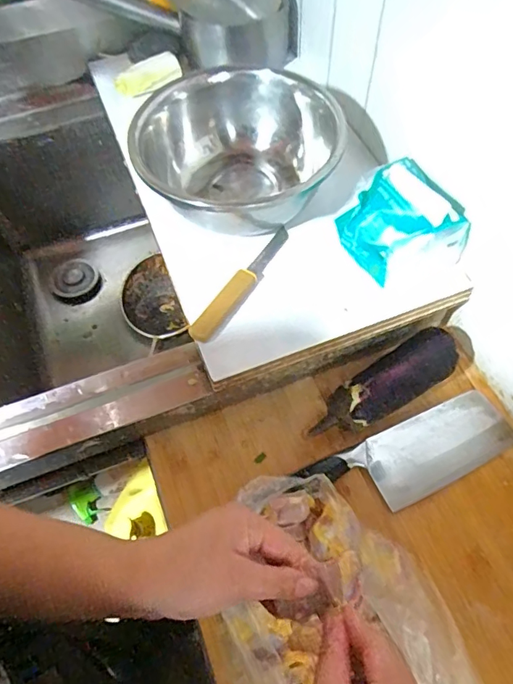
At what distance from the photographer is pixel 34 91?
2.592ft

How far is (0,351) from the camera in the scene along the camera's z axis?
824mm

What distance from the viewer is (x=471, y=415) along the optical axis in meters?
0.535

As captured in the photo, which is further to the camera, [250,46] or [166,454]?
[250,46]

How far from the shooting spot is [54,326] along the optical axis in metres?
0.836

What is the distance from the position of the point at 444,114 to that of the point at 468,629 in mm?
525

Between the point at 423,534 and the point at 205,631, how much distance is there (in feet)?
0.749

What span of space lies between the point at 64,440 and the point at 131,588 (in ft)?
0.771

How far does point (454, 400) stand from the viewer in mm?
546

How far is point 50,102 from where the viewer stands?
788 mm

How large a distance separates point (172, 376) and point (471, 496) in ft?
1.102

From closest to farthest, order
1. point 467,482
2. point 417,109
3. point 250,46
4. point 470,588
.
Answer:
point 470,588
point 467,482
point 417,109
point 250,46

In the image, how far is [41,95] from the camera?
2.606ft

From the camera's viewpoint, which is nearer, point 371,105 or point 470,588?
point 470,588

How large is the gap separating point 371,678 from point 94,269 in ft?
2.561

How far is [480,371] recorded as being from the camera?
57.2cm

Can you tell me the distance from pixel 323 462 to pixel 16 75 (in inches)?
29.28

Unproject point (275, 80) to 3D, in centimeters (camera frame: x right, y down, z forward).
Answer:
(2.2, -30.1, 57.3)

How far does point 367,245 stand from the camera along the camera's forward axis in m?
0.518

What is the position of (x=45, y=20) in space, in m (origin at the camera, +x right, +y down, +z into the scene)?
(-0.305, -0.466, 0.725)

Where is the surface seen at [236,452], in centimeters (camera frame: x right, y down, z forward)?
(-2.2, 12.2, 53.1)

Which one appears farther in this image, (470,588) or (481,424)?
(481,424)

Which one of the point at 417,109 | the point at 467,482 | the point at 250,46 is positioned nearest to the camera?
the point at 467,482
